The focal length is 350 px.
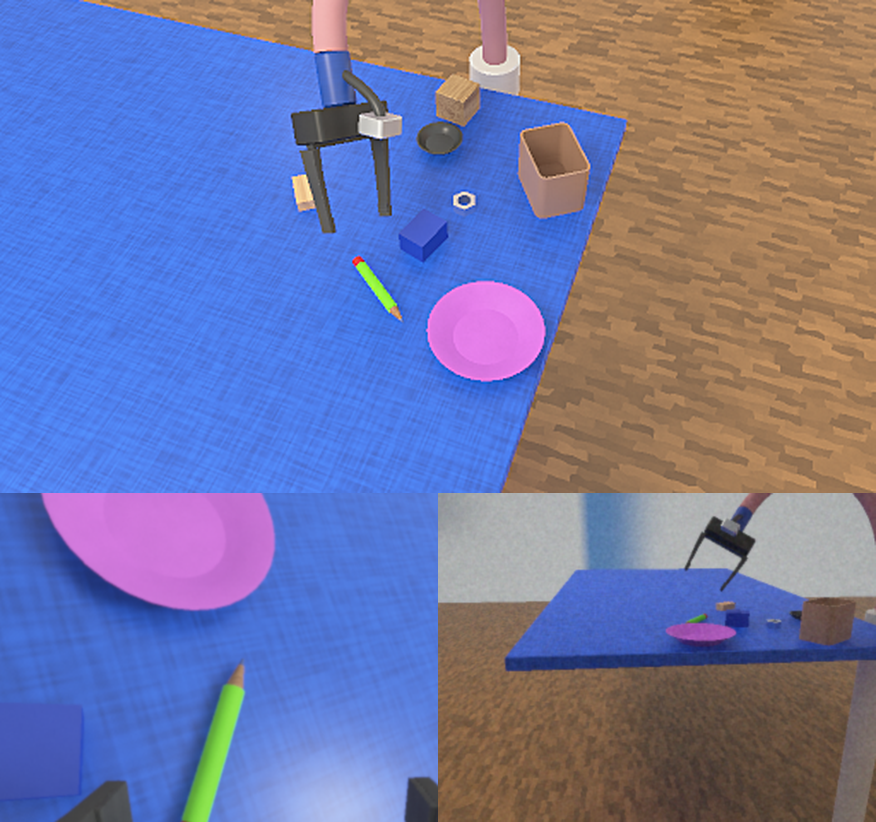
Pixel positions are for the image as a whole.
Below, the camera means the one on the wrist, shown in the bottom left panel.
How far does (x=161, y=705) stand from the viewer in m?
0.23

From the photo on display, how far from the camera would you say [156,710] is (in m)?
0.23

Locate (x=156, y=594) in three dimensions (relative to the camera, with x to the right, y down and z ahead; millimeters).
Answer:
(-38, -39, 239)

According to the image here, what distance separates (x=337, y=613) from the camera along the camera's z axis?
310mm

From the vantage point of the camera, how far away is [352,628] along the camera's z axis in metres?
0.31

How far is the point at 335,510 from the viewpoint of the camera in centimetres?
35.6

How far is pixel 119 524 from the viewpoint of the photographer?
26.7 centimetres

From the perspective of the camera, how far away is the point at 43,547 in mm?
248

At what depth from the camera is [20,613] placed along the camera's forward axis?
0.750ft

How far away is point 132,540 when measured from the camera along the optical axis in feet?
0.87
